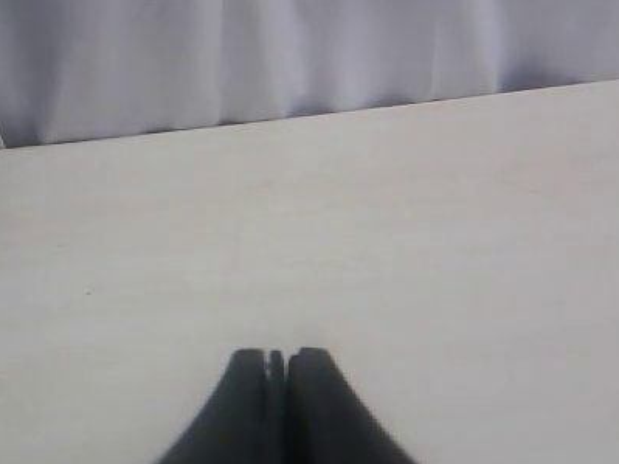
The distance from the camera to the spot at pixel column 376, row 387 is 400 millimeters.
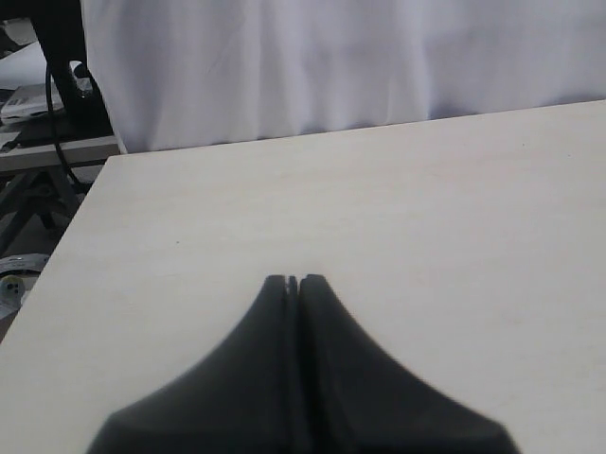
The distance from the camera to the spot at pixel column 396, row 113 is 684 millimeters.
